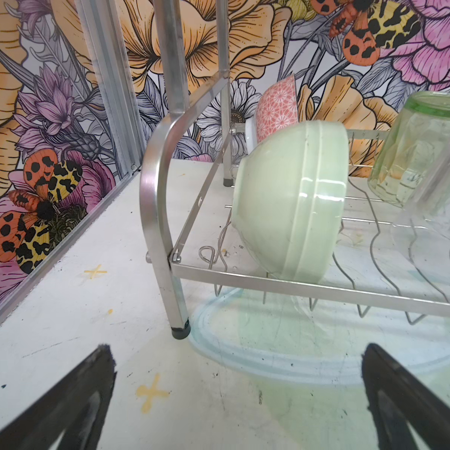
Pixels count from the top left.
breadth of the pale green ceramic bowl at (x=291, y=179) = 7.1 centimeters
